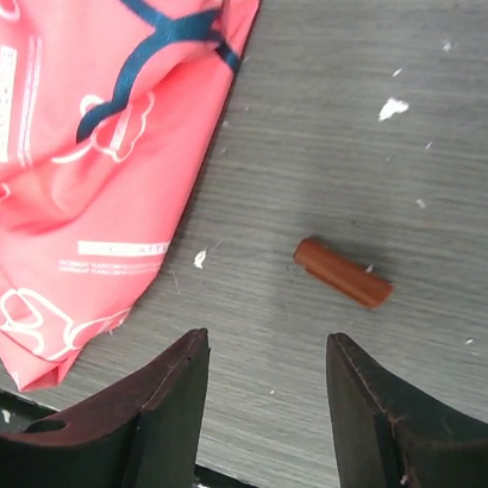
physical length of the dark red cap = 0.04 m
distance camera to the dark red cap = 0.19 m
